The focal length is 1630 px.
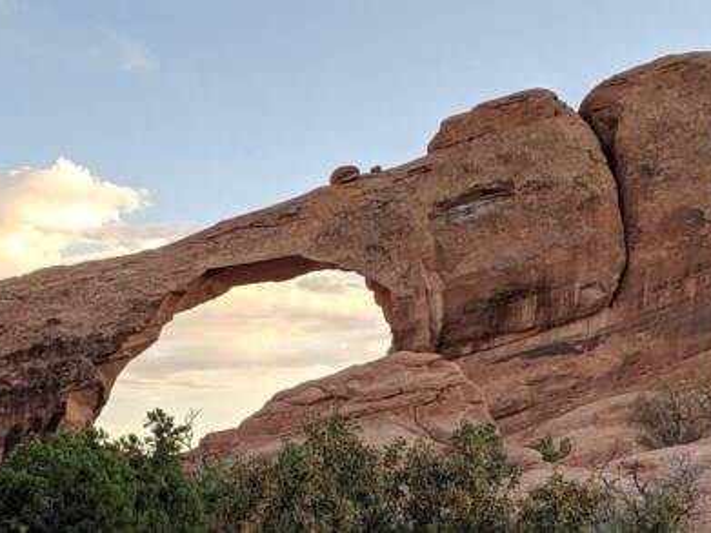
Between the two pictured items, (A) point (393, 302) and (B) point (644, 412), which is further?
(A) point (393, 302)

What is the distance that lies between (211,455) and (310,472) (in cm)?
2205

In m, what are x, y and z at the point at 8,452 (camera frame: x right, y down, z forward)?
(-12.12, 6.48, 56.55)

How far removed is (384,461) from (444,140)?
35667 millimetres

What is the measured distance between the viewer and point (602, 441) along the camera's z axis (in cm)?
4947

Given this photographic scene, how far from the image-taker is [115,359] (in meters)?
58.4

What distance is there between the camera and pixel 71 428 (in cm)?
5805

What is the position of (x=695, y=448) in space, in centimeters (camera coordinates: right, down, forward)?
(803, 430, 3908)

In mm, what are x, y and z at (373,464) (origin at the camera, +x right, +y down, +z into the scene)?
(287, 3188, 26324)

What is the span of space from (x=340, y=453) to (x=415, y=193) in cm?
3407

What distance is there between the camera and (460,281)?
192 ft

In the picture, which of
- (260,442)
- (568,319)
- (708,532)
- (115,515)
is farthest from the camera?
(568,319)

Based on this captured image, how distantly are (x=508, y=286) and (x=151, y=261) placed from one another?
1298 centimetres

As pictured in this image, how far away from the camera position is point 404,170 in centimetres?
6043

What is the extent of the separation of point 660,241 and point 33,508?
38531mm

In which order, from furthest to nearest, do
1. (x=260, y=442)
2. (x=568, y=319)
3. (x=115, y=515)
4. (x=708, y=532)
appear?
(x=568, y=319), (x=260, y=442), (x=708, y=532), (x=115, y=515)

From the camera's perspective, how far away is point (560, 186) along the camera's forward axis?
58725 mm

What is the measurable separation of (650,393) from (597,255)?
671 cm

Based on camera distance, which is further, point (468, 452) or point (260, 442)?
point (260, 442)

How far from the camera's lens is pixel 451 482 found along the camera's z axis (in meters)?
25.8

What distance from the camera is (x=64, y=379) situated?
188 ft

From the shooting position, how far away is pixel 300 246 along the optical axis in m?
58.8

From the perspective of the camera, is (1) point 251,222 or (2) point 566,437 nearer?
(2) point 566,437
